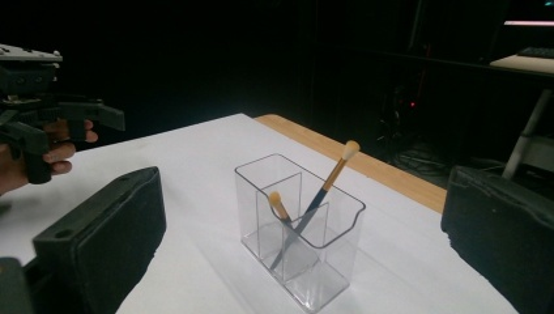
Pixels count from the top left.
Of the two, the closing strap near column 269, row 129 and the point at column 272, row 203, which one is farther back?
There isn't a closing strap in this view.
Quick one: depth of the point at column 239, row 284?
Around 295 mm.
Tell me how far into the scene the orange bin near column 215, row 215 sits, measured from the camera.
I can't find the orange bin in this picture.
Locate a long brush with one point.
column 333, row 173
